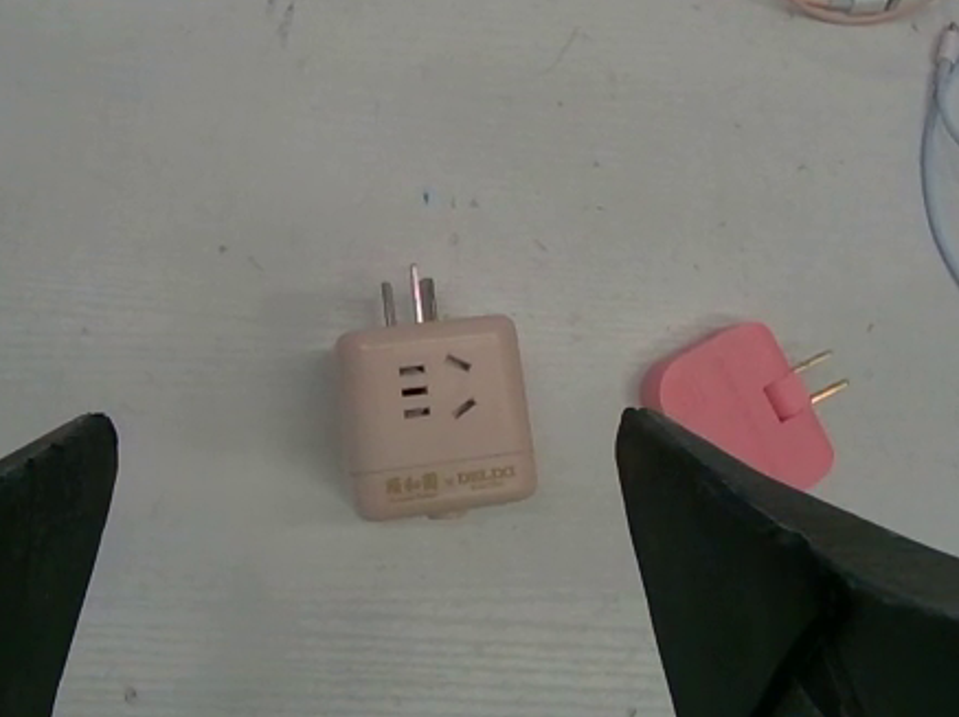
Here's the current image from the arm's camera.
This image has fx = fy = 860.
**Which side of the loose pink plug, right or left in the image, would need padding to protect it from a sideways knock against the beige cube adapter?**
left

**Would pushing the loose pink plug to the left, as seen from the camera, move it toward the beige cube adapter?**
yes

